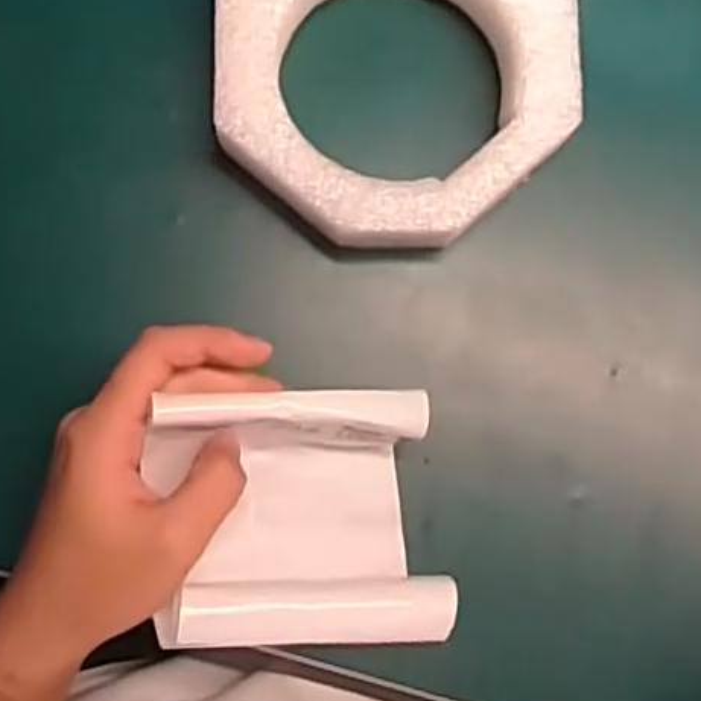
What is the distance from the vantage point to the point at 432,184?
0.376 m

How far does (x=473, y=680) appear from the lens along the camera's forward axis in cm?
39.5

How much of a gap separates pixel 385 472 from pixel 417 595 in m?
0.054

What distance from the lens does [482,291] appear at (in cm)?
40.7

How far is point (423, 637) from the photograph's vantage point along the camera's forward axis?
0.363 m

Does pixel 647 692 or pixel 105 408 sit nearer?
pixel 105 408

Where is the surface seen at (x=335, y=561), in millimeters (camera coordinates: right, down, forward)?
(-6, 85, 387)

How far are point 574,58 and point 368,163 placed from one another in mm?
101

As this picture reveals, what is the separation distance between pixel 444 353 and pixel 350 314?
43 mm

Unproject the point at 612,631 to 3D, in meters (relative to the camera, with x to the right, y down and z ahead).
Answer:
(0.107, 0.115, 0.399)

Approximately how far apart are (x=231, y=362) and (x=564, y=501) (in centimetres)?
15.6

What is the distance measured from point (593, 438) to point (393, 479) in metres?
0.086

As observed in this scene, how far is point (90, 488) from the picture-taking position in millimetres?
328

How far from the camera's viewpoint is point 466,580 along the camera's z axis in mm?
398

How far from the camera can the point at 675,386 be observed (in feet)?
1.332

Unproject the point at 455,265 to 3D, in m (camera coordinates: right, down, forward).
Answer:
(0.045, -0.036, 0.408)

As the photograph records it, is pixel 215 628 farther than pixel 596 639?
No

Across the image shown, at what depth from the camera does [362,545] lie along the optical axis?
39.2 centimetres

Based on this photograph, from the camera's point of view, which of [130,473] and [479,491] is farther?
[479,491]

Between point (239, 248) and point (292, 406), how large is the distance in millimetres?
90

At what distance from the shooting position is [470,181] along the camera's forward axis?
37.6cm
